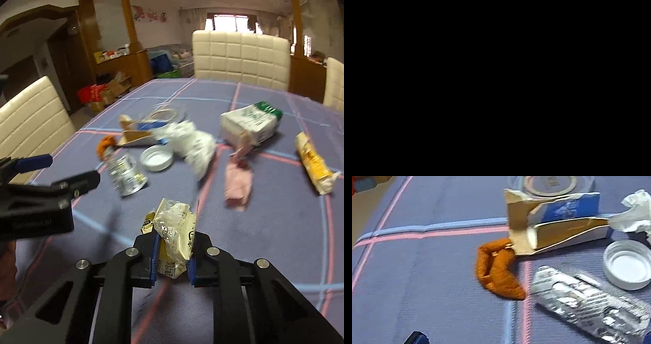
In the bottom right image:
### Need the orange peel at column 496, row 274's length. Reply in plain English.
It measures roughly 42 millimetres.

### Give me the range from the camera to the orange peel at column 496, row 274. Reply in plain English.
About 171 millimetres from the camera.

### Which is the closer of the two, the torn carton at column 553, row 224 or the silver blister pack at column 588, row 308? Reply in plain English.
Looks like the silver blister pack.

### Estimate the real-world distance between the table at column 452, row 312 and the white lid at column 630, row 265. Reply in plain English.
Around 131 millimetres, point to point.

